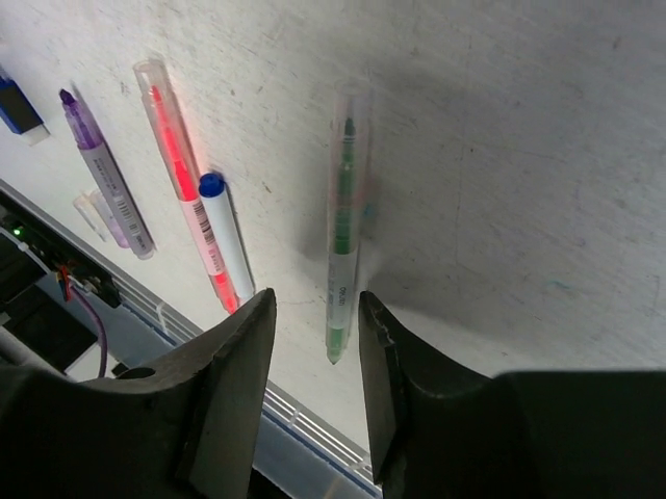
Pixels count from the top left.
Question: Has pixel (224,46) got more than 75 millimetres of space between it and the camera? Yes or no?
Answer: Yes.

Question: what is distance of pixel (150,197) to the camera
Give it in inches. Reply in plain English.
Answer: The camera is separated from pixel (150,197) by 7.9 inches.

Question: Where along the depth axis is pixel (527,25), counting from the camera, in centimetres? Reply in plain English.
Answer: The z-distance from the camera to pixel (527,25) is 6.9 centimetres.

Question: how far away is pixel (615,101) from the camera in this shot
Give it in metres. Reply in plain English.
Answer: In this image, the depth of pixel (615,101) is roughly 0.069 metres.

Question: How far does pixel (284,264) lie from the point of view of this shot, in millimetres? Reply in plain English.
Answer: The z-distance from the camera to pixel (284,264) is 172 millimetres.

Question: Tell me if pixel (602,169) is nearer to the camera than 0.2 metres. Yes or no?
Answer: Yes.

